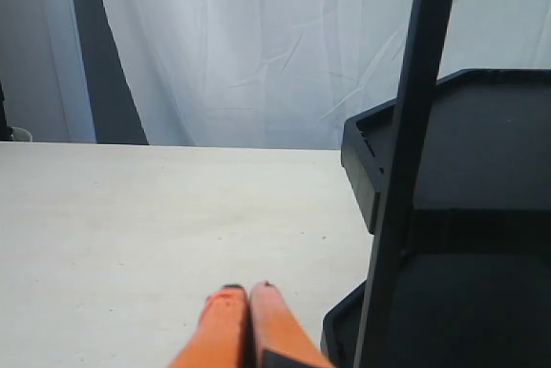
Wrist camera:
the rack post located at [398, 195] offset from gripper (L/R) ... right by 60 mm
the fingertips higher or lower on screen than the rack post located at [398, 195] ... lower
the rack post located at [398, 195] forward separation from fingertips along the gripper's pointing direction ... 75 mm
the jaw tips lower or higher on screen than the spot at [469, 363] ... higher
